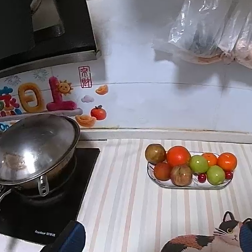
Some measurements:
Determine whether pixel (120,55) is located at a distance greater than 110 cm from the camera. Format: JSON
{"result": false}

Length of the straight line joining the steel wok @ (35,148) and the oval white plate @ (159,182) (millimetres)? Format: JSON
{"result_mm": 375}

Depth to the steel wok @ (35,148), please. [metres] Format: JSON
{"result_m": 0.521}

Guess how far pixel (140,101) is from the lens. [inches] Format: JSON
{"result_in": 29.0}

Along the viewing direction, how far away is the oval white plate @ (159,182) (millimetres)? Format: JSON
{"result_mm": 586}

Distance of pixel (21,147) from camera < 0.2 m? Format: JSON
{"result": false}

